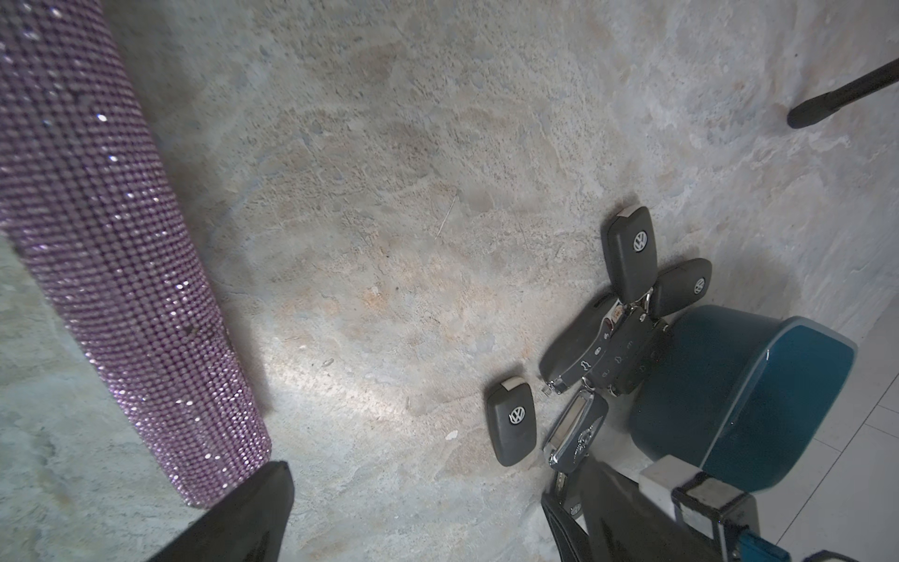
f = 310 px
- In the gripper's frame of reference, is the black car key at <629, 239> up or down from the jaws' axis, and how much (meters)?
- 0.027 meters up
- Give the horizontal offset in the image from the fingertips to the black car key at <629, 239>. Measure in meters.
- 0.123 meters right
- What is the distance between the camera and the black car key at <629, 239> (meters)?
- 0.202 meters
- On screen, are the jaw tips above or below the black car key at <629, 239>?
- below
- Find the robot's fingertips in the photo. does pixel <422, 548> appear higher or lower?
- lower
